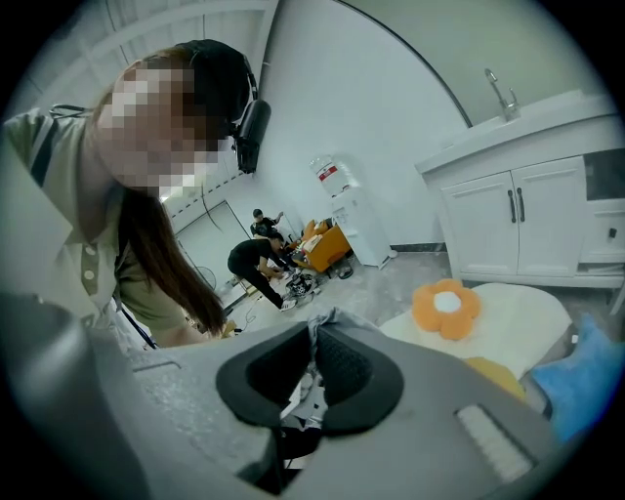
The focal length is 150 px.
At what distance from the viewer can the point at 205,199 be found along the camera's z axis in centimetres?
330.9

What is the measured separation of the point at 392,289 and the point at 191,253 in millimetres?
4380

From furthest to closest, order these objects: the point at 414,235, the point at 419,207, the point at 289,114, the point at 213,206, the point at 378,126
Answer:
the point at 213,206
the point at 289,114
the point at 414,235
the point at 419,207
the point at 378,126

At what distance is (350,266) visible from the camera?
5.841 feet

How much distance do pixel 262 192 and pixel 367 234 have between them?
3370 mm

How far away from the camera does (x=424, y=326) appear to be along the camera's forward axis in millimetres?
465

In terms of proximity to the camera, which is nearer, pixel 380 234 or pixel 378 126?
pixel 378 126

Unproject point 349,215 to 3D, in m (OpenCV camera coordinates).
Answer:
(0.365, -0.343, 1.390)

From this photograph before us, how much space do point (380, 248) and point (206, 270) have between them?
3974 millimetres

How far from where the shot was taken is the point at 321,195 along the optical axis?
1.999 metres

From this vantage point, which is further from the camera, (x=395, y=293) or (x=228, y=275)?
(x=228, y=275)

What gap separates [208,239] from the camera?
3412 mm

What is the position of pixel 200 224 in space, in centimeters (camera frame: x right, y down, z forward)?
(-291.2, -69.7, 332.1)

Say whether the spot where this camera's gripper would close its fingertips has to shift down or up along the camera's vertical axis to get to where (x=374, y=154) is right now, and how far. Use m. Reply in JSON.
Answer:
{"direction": "up", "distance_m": 0.841}

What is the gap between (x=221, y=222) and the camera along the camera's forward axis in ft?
11.507

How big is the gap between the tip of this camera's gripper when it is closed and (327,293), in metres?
1.617

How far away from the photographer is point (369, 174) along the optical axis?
3.939ft

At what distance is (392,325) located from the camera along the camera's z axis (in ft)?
1.891

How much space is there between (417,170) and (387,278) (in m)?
1.021

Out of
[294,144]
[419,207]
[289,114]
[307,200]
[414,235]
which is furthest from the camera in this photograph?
[307,200]

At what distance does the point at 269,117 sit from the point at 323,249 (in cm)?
205.5

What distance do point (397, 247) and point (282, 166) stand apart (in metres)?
2.156

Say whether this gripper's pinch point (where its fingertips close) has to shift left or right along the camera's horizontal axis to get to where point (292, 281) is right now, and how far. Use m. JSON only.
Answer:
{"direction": "left", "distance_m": 0.266}

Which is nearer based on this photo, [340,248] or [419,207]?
[419,207]

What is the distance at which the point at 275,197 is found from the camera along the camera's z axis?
3.413 metres

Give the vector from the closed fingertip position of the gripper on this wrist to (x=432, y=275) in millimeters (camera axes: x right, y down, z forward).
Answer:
(922, 139, 825)

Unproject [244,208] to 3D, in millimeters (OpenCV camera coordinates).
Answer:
(-1800, -1134, 3697)
